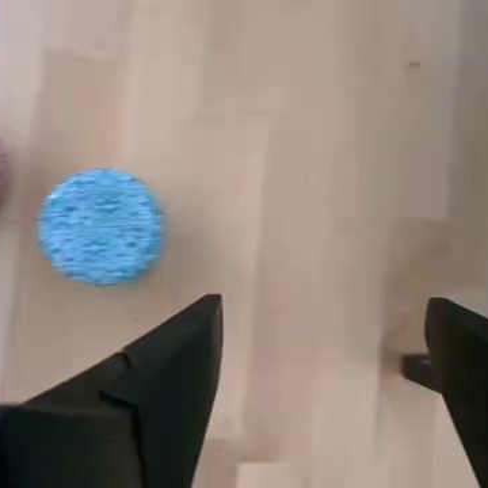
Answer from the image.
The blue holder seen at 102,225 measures 61 millimeters across.
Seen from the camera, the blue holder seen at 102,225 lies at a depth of 227 millimeters.
